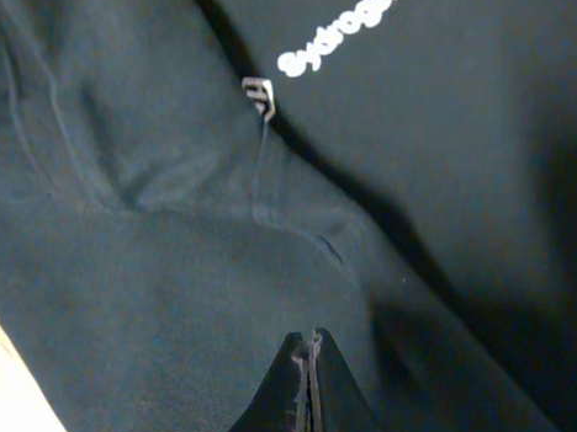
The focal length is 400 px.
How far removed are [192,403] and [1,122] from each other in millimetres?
132

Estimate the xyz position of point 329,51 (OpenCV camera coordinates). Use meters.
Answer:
(0.017, -0.066, 0.159)

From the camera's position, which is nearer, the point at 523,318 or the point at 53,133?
the point at 523,318

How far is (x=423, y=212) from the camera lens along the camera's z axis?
13.9cm

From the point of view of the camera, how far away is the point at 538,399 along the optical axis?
0.12 meters

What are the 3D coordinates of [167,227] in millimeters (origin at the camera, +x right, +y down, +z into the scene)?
(-44, 4, 147)

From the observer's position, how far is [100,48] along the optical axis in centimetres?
14.5

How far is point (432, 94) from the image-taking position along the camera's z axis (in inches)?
5.83

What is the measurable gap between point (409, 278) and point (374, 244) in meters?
0.02

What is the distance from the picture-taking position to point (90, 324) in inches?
5.83

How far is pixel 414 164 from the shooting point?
14.3 centimetres

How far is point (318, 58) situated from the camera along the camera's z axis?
0.16 m

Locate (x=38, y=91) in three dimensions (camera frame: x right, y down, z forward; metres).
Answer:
(-0.094, -0.047, 0.154)

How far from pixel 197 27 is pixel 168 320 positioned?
0.358ft

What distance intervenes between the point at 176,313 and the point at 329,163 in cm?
7.7

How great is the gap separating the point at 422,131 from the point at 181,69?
90mm

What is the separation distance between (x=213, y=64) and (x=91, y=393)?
12.6 centimetres

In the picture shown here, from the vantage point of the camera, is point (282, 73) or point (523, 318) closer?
point (523, 318)

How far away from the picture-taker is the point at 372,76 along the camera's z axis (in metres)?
0.15

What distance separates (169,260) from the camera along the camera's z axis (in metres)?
0.14

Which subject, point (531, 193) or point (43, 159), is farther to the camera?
point (43, 159)
